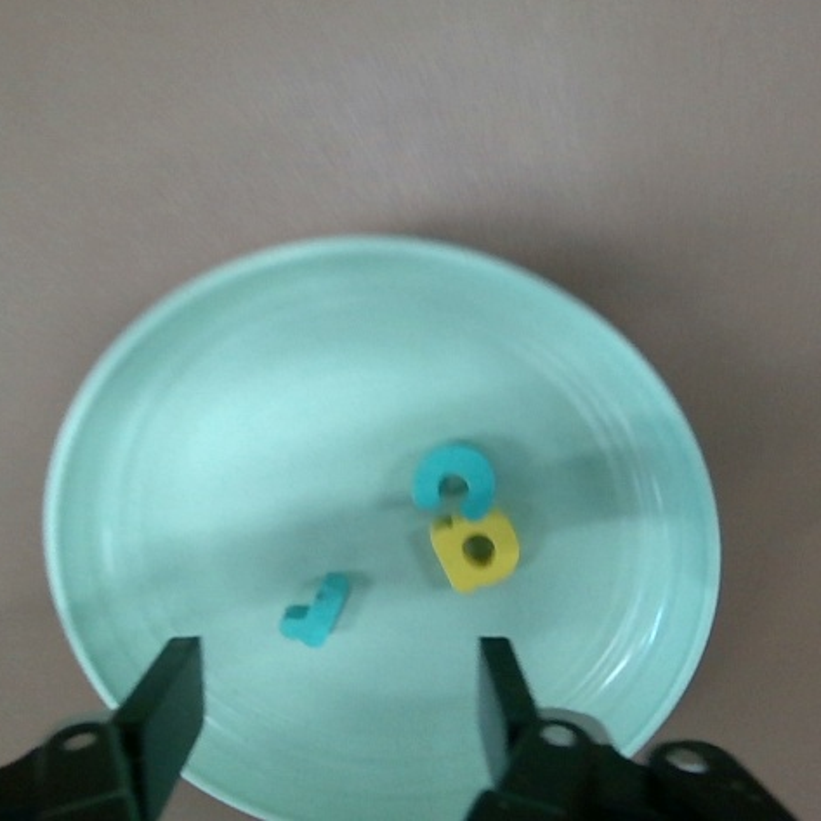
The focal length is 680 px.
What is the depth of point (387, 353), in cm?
19.5
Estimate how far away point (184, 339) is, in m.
0.188
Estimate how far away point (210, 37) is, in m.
0.181
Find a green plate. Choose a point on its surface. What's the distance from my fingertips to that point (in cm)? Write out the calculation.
Where the fingertips would meet: at (339, 666), depth ≈ 16.4 cm
Green plate: at (273, 420), depth ≈ 20.5 cm
Ahead = object depth - fingertip depth = 20.5 - 16.4 = 4.1 cm
Right of the fingertips ≈ -2.3 cm
Down from the fingertips ≈ -6.0 cm
Straight-line distance = √(ahead² + right² + down²) = √(4.1² + (-2.3)² + (-6.0)²) = 7.6 cm
